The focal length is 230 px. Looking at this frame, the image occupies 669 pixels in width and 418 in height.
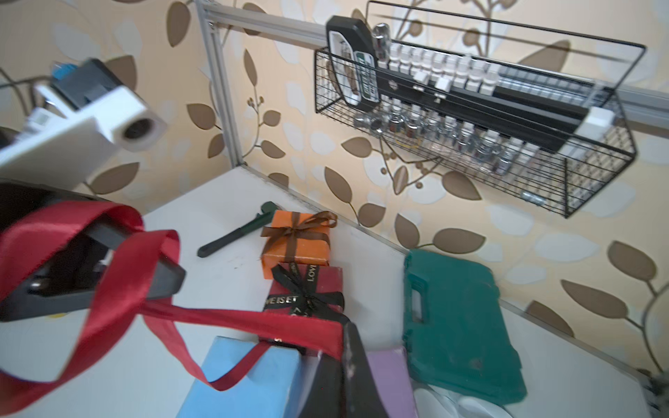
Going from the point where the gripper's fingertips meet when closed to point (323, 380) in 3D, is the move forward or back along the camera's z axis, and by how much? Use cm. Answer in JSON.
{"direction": "back", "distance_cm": 2.9}

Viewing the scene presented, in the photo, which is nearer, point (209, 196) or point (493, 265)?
point (493, 265)

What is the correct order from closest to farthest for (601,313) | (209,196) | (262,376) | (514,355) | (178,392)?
(262,376)
(178,392)
(514,355)
(601,313)
(209,196)

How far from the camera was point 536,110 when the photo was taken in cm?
23.4

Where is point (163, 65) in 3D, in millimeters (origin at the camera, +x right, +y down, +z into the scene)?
(-459, -338, 607)

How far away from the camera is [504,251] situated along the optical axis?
52.2 centimetres

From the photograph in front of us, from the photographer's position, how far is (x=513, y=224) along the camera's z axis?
19.07 inches

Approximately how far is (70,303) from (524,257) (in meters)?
0.674

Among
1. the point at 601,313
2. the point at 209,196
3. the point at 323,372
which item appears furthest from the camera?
the point at 209,196

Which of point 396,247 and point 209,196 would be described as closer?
point 396,247

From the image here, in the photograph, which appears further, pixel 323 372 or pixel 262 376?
pixel 262 376

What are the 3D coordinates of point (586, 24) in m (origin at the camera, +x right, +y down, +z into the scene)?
(0.320, -0.218, 0.303)

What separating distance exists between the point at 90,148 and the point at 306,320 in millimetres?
201

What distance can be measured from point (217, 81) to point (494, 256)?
873 mm

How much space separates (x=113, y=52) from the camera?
20.74 inches

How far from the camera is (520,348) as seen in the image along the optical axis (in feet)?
1.539

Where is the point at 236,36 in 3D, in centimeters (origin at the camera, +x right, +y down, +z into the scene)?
(-26.7, -40.7, 60.5)

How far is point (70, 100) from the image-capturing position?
15.1cm

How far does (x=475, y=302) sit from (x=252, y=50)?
0.760 m

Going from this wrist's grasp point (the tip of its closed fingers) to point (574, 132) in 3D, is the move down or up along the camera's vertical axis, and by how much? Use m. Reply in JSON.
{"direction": "up", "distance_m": 0.116}

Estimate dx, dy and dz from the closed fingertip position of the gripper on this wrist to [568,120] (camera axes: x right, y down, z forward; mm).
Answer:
(217, -126, 127)

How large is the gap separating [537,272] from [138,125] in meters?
0.698

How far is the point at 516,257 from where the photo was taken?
516 millimetres

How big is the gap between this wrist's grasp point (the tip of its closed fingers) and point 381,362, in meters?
0.336

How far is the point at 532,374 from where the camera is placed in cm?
43.7

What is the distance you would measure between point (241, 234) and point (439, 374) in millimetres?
514

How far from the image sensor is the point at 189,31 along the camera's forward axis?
62.3 cm
